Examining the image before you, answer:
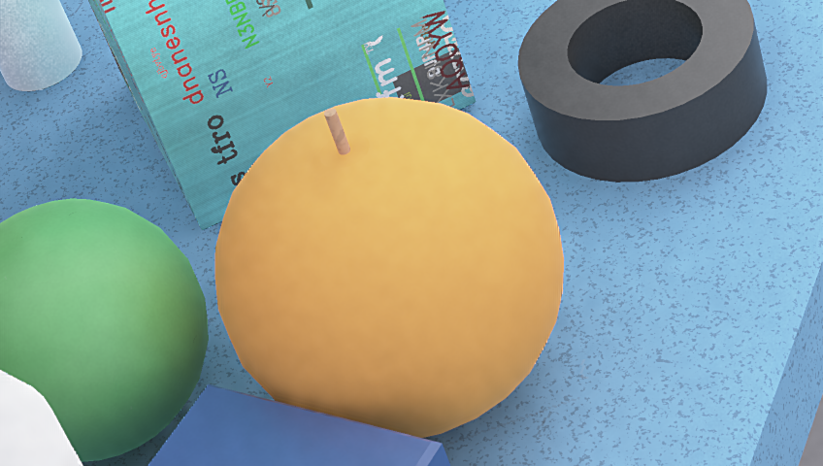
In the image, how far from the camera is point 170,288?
1.615ft

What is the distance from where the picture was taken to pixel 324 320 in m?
0.455

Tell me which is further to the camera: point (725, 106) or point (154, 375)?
point (725, 106)

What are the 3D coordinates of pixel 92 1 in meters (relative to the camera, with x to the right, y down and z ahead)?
(-0.077, -0.056, 0.569)

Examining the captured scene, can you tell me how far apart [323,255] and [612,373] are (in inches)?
3.02

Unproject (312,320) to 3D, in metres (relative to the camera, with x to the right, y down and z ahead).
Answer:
(-0.019, 0.017, 0.456)

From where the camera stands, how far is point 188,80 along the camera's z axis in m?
0.540

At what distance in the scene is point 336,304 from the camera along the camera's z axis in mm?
454

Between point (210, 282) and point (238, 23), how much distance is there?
0.062 metres

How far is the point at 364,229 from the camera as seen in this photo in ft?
1.490

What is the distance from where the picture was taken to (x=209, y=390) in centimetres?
47.7

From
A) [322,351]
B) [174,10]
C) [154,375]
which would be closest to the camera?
[322,351]

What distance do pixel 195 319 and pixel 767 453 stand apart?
0.123 meters

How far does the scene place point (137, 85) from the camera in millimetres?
537

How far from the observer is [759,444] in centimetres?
47.5

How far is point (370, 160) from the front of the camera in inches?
18.20

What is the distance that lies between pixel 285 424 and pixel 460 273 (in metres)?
0.047

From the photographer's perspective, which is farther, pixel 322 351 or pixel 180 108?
pixel 180 108

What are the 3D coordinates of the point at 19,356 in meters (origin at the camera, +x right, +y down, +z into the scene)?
(-0.080, 0.025, 0.481)

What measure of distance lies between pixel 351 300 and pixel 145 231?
6.5 cm

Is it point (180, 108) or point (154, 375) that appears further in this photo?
point (180, 108)

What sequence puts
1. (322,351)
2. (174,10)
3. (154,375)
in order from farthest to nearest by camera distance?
(174,10), (154,375), (322,351)

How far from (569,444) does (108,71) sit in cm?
20.1
